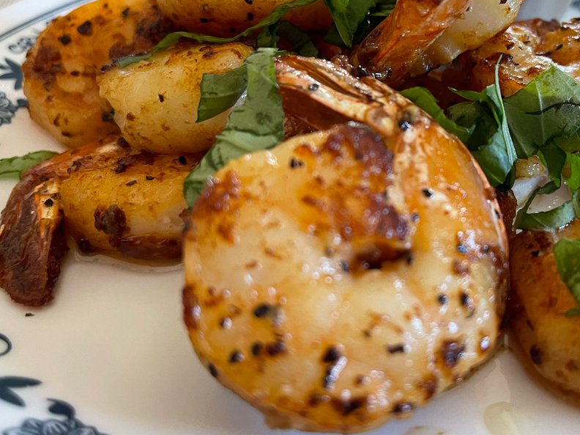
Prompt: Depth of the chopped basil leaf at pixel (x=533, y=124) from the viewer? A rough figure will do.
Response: About 20 centimetres.

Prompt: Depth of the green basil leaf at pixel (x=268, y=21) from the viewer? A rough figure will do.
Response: About 20 centimetres.

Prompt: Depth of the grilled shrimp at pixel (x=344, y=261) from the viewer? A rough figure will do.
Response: About 16 centimetres.

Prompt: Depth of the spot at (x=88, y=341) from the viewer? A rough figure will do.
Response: About 18 centimetres.

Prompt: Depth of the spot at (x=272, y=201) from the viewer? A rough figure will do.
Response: About 16 centimetres.

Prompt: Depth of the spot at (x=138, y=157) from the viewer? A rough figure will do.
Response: About 20 centimetres.

